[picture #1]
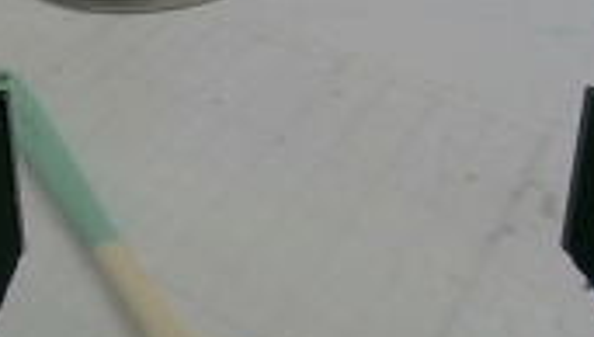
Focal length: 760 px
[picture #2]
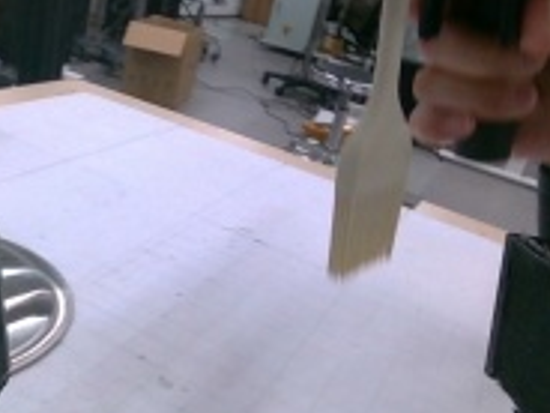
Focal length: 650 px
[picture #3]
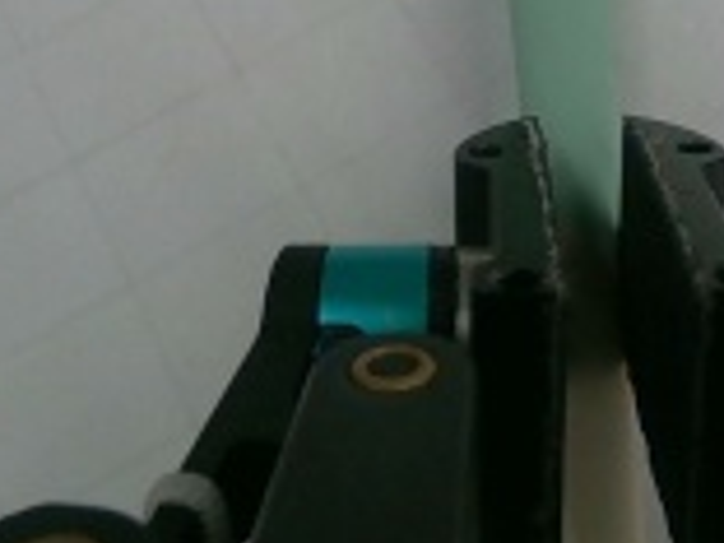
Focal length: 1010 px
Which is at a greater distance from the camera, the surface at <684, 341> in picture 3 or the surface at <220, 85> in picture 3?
surface at <220, 85> in picture 3
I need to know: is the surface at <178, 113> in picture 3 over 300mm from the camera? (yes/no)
no
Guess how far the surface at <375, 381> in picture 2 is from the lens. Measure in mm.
353
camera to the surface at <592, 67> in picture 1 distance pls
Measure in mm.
295
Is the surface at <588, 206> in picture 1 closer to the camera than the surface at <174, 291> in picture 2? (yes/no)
yes
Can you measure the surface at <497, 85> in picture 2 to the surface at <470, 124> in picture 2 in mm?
22
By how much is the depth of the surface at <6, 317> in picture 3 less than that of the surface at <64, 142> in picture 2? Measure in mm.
435
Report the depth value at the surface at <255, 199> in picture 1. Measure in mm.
245
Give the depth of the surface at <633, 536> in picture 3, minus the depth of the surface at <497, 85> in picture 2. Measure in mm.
-170
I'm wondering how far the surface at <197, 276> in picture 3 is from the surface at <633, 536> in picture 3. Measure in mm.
62
